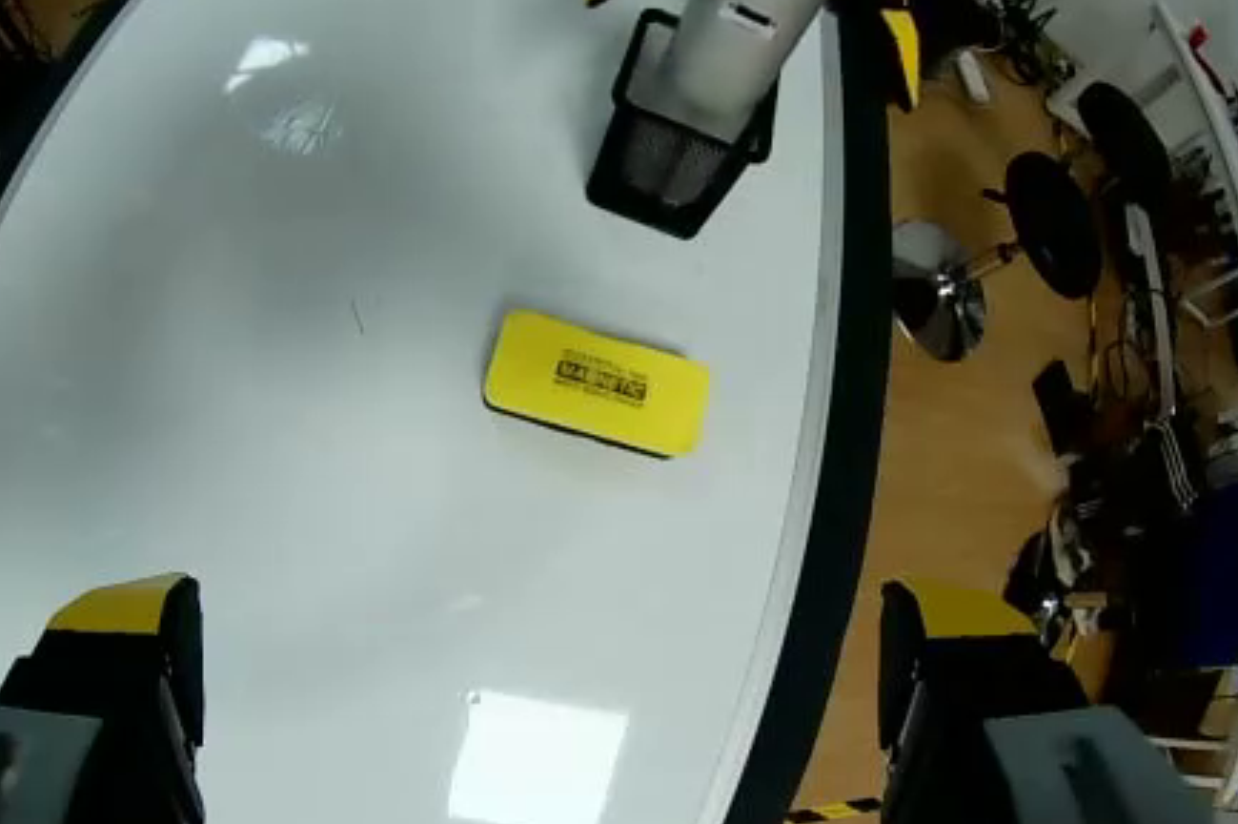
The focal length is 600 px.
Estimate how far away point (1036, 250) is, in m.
0.844
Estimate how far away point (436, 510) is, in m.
0.292
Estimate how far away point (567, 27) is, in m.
0.394
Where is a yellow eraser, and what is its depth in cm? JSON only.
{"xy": [573, 379], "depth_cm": 29.2}
